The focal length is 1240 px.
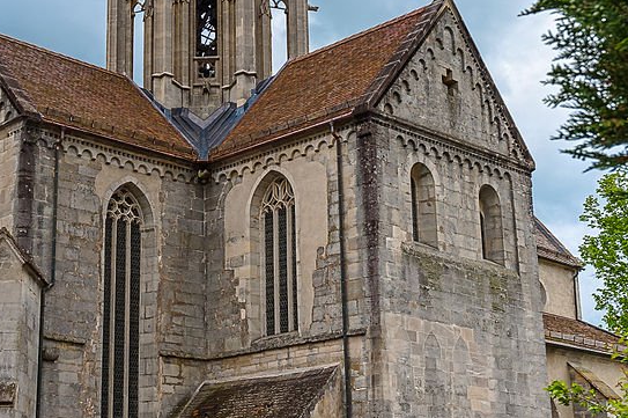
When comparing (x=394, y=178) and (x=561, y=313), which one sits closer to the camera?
(x=394, y=178)

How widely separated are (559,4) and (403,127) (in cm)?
1882

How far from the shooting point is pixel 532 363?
2523 cm

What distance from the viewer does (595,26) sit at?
4.99m

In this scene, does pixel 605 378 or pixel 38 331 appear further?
pixel 605 378

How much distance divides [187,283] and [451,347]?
545cm

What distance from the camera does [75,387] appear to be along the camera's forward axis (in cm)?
2235

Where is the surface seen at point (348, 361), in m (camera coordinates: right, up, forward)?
(0.59, -2.69, 22.21)

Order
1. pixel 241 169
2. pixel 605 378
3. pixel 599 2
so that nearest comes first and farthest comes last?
pixel 599 2 < pixel 241 169 < pixel 605 378

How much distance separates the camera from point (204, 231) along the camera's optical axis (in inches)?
1010

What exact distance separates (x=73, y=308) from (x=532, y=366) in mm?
9162

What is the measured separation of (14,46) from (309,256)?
832cm

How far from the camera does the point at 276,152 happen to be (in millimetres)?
24694

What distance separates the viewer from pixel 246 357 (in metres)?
24.1

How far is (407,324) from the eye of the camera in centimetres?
2267

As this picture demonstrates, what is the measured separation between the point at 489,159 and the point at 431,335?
4.51 m

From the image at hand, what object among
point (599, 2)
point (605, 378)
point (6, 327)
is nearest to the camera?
point (599, 2)

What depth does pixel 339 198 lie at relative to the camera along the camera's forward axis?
76.5ft

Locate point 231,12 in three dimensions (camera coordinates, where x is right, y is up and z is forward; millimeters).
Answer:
(-1972, 4722, 29597)

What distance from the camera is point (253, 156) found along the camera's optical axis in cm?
2514

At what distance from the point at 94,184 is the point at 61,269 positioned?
6.63 ft

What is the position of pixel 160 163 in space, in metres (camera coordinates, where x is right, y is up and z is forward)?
(-3.16, 0.92, 25.27)

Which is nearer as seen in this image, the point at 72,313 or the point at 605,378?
the point at 72,313
